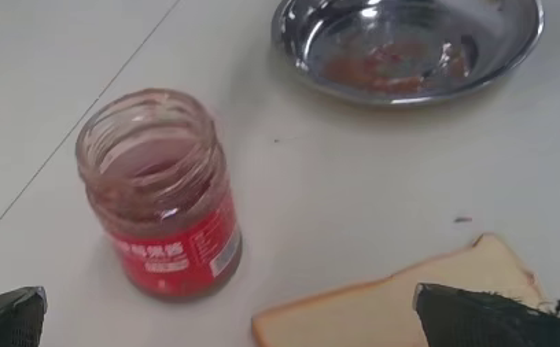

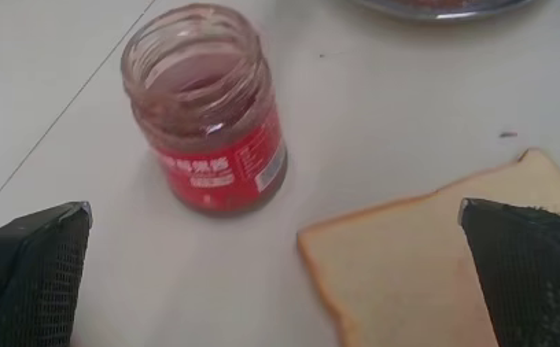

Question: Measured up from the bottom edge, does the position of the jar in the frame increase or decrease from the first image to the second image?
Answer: Increase

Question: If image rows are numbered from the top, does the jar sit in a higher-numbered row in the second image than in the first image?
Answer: No

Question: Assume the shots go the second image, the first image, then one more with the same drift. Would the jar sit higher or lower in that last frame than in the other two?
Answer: Lower

